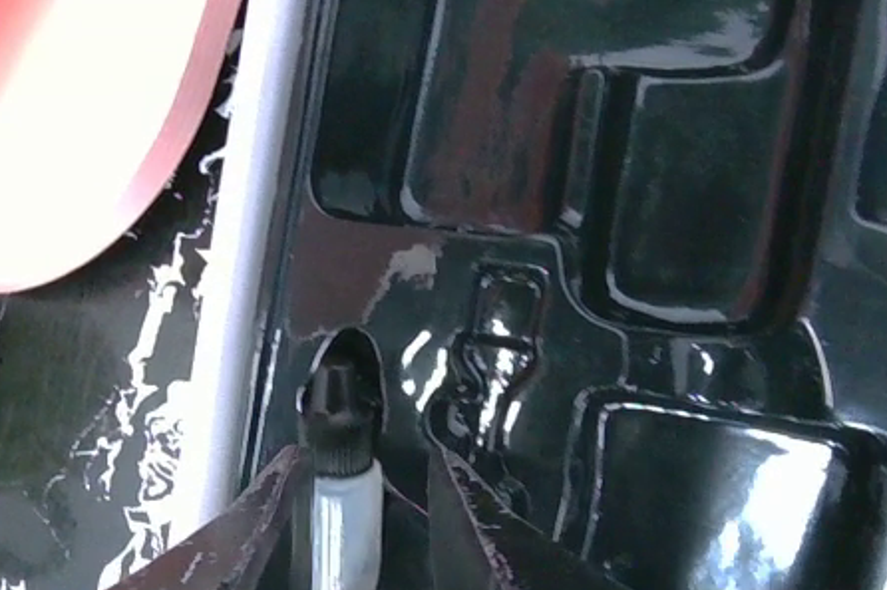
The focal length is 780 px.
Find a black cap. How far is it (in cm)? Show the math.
Pixel: (339, 420)
Endpoints: (339, 360), (339, 475)
Apparent span = 475 - 360 = 115 px
Actual span ≈ 2.4 cm
Depth = focal length * actual span / apparent span = 780 * 2.4 / 115 = 16.3 cm
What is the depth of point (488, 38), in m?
0.199
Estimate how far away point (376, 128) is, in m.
0.199
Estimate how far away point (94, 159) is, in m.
0.225
